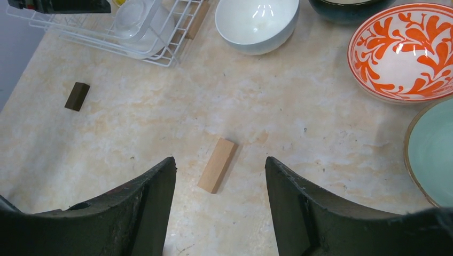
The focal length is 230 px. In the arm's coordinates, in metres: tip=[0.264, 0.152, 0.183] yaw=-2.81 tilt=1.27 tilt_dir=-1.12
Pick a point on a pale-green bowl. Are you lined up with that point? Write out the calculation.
Pale-green bowl: at (428, 140)
Spot straight below the gripper: (269, 191)
Gap right in the image ≈ 0.165 m
Gap up in the image ≈ 0.036 m
Image right, in the arm's axes = (cos(yaw), sin(yaw)) = (cos(-2.81), sin(-2.81)) = (-0.946, -0.326)
Image up, in the arm's axes = (-sin(yaw), cos(yaw)) = (0.326, -0.946)
Move = gap right × image right + gap up × image up = 0.165 × (-0.946, -0.326) + 0.036 × (0.326, -0.946) = (-0.144, -0.088) m
New position = tip + move = (0.264, 0.152) + (-0.144, -0.088) = (0.120, 0.064) m
Distance to move = √((-0.144)² + (-0.088)²) = 0.169 m
Lined up (within 0.02 m)? 0.169 ≥ 0.02, so no
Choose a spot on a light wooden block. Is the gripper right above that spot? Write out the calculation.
Light wooden block: at (212, 175)
Spot straight below the gripper: (269, 191)
Gap right in the image ≈ -0.073 m
Gap up in the image ≈ 0.021 m
Image right, in the arm's axes = (cos(yaw), sin(yaw)) = (cos(-2.81), sin(-2.81)) = (-0.946, -0.326)
Image up, in the arm's axes = (-sin(yaw), cos(yaw)) = (0.326, -0.946)
Move = gap right × image right + gap up × image up = -0.073 × (-0.946, -0.326) + 0.021 × (0.326, -0.946) = (0.076, 0.004) m
New position = tip + move = (0.264, 0.152) + (0.076, 0.004) = (0.340, 0.156) m
Distance to move = √(0.076² + 0.004²) = 0.076 m
Lined up (within 0.02 m)? 0.076 ≥ 0.02, so no
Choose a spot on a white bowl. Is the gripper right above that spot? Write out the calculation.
White bowl: at (255, 22)
Spot straight below the gripper: (269, 191)
Gap right in the image ≈ 0.000 m
Gap up in the image ≈ 0.256 m
Image right, in the arm's axes = (cos(yaw), sin(yaw)) = (cos(-2.81), sin(-2.81)) = (-0.946, -0.326)
Image up, in the arm's axes = (-sin(yaw), cos(yaw)) = (0.326, -0.946)
Move = gap right × image right + gap up × image up = 0.000 × (-0.946, -0.326) + 0.256 × (0.326, -0.946) = (0.083, -0.242) m
New position = tip + move = (0.264, 0.152) + (0.083, -0.242) = (0.347, -0.090) m
Distance to move = √(0.083² + (-0.242)²) = 0.256 m
Lined up (within 0.02 m)? 0.256 ≥ 0.02, so no
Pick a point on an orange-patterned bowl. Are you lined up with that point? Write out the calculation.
Orange-patterned bowl: at (400, 50)
Spot straight below the gripper: (269, 191)
Gap right in the image ≈ 0.173 m
Gap up in the image ≈ 0.154 m
Image right, in the arm's axes = (cos(yaw), sin(yaw)) = (cos(-2.81), sin(-2.81)) = (-0.946, -0.326)
Image up, in the arm's axes = (-sin(yaw), cos(yaw)) = (0.326, -0.946)
Move = gap right × image right + gap up × image up = 0.173 × (-0.946, -0.326) + 0.154 × (0.326, -0.946) = (-0.113, -0.202) m
New position = tip + move = (0.264, 0.152) + (-0.113, -0.202) = (0.151, -0.050) m
Distance to move = √((-0.113)² + (-0.202)²) = 0.231 m
Lined up (within 0.02 m)? 0.231 ≥ 0.02, so no
